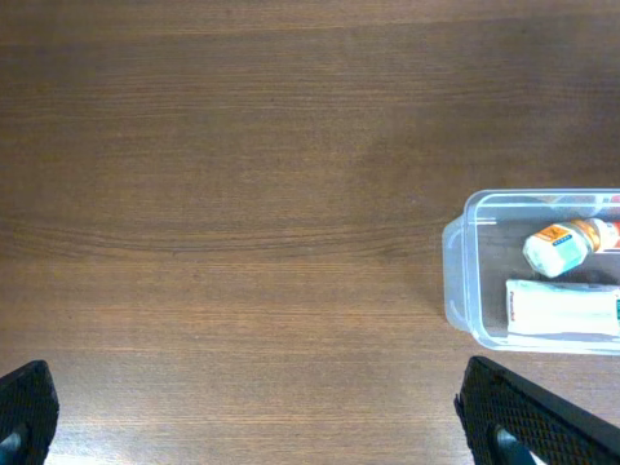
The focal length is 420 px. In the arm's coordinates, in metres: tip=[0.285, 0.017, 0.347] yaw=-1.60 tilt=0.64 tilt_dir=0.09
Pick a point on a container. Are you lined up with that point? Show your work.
Container: pixel (472, 279)
Going straight down, the gripper lands at: (292, 326)
Error right in the picture ≈ 0.152 m
Error up in the picture ≈ 0.043 m
Picture right, in the arm's axes = (cos(yaw), sin(yaw)) = (cos(-1.60), sin(-1.60)) = (-0.029, -1.000)
Picture up, in the arm's axes = (-sin(yaw), cos(yaw)) = (1.000, -0.029)
Move = error right × picture right + error up × picture up = 0.152 × (-0.029, -1.000) + 0.043 × (1.000, -0.029) = (0.039, -0.153) m
New position = tip + move = (0.285, 0.017) + (0.039, -0.153) = (0.324, -0.136) m
Distance to move = √(0.039² + (-0.153)²) = 0.158 m
Lined up (within 0.02 m)? 0.158 ≥ 0.02, so no
